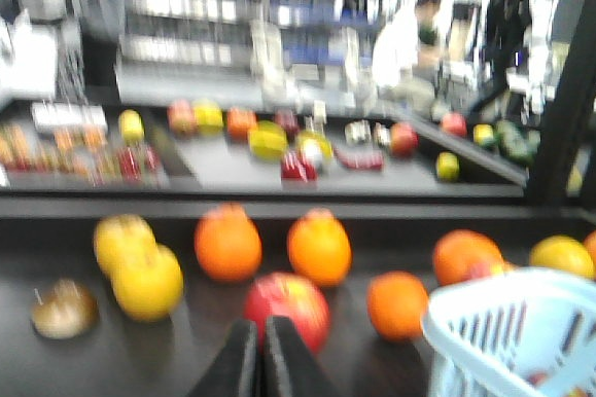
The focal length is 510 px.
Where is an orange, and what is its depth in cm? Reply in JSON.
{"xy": [317, 241], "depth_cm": 70.8}
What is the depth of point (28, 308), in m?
0.620
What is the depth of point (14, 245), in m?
0.735
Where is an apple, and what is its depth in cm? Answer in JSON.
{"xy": [280, 293], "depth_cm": 54.7}
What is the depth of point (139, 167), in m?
1.082
